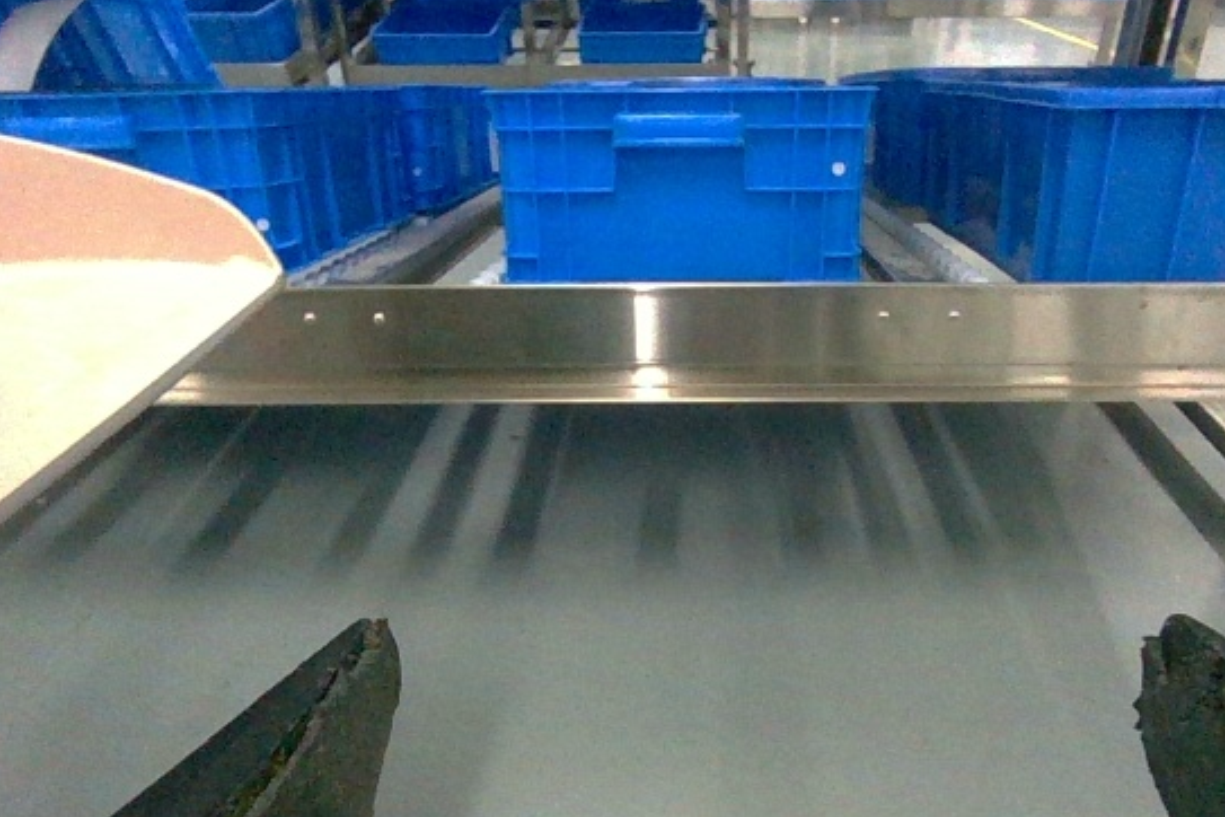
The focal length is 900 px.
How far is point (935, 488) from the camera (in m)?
1.111
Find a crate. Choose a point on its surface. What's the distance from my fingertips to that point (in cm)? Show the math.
Where the fingertips would meet: pixel (760, 671), depth ~ 10.1 cm
Crate: pixel (682, 179), depth ~ 73.3 cm
Forward = object depth - fingertip depth = 73.3 - 10.1 = 63.2 cm
Right of the fingertips ~ -0.7 cm
Down from the fingertips ~ -25.9 cm
Total distance = sqrt(forward**2 + right**2 + down**2) = sqrt(63.2**2 + (-0.7)**2 + (-25.9)**2) = 68.3 cm
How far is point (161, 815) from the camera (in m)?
0.070
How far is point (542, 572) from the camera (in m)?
0.992
